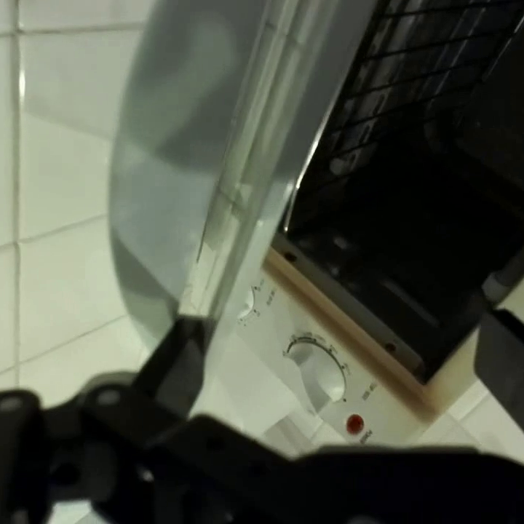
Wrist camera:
- What gripper opening do I need for the knobs at (320, 375)?
- The real width of the knobs at (320, 375) is roughly 22 millimeters.
- What does the knobs at (320, 375) measure lengthwise?
- Physically, the knobs at (320, 375) is about 40 millimeters in length.
